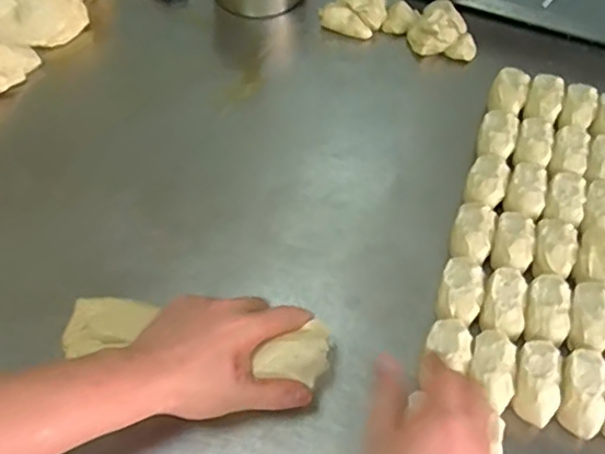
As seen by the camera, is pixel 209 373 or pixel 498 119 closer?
pixel 209 373

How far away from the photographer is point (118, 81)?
2.833ft

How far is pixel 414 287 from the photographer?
61.4cm

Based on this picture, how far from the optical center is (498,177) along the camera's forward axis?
0.673 m

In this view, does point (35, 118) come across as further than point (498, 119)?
Yes

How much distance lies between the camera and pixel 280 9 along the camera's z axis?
36.06 inches

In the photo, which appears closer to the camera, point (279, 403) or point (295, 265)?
point (279, 403)

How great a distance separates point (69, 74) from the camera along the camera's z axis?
0.883 metres

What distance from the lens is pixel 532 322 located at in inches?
22.56

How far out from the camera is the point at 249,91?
839 mm

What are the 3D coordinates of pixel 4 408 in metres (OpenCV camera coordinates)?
(-0.190, 0.116, 0.398)

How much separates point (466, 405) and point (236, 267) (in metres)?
0.310

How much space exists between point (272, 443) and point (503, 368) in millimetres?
214

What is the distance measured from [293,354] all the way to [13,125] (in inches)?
20.92

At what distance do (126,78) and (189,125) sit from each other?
5.73 inches

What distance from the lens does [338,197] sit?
28.44 inches

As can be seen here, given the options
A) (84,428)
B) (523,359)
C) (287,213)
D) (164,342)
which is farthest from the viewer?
(287,213)

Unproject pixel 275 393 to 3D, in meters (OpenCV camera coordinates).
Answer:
(-0.022, 0.134, 0.496)

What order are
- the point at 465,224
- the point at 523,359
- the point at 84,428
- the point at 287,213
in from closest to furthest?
1. the point at 84,428
2. the point at 523,359
3. the point at 465,224
4. the point at 287,213

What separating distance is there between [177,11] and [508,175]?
58.4 centimetres

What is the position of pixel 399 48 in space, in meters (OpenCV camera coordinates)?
(0.138, -0.253, 0.870)

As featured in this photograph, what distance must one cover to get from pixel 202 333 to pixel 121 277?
0.626 feet

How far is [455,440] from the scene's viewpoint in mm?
395
